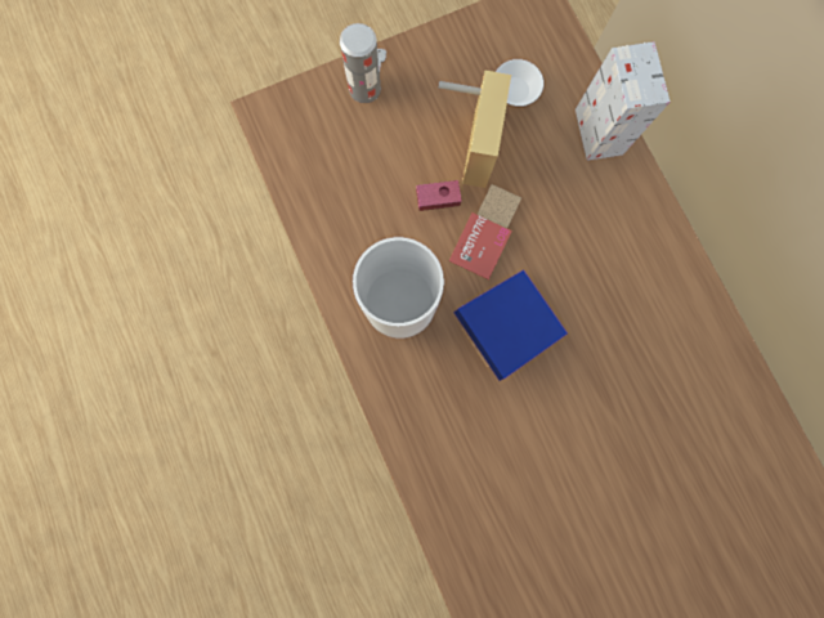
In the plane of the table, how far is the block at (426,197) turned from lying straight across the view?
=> 8 degrees
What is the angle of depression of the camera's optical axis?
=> 81 degrees
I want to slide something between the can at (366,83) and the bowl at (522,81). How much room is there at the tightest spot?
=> 185mm
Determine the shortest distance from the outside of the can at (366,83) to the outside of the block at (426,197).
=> 170mm
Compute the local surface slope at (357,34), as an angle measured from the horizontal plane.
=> 0 degrees
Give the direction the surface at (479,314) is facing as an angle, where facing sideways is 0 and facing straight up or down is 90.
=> 68 degrees
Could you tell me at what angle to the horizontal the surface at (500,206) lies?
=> 0 degrees
